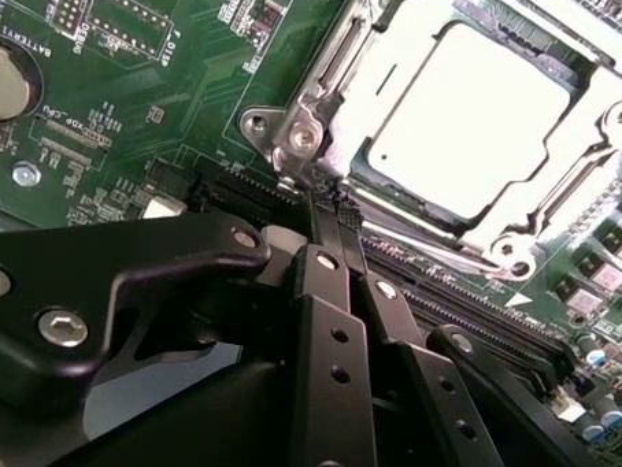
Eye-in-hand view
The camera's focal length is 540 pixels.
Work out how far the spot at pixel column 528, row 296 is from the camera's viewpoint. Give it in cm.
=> About 18.0 cm.
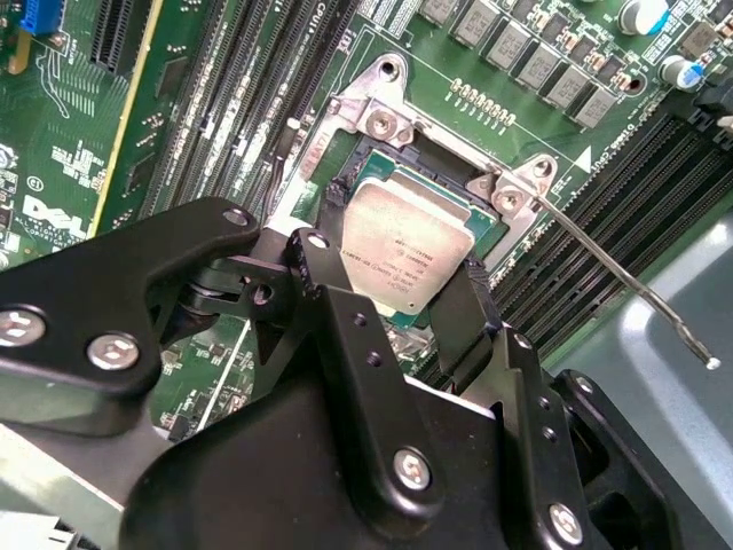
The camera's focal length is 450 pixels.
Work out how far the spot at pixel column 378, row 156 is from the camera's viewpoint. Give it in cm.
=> About 13.4 cm.
